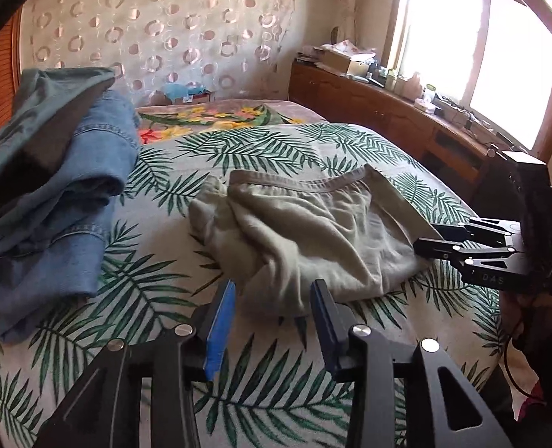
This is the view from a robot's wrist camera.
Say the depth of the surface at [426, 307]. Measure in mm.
167 mm
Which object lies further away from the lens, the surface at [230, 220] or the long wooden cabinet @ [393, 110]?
the long wooden cabinet @ [393, 110]
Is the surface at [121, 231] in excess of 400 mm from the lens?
nope
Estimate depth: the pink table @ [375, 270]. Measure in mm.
not in view
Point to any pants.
[317, 232]
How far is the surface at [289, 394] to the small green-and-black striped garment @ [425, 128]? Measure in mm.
not in view
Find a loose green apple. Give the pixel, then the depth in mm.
not in this picture
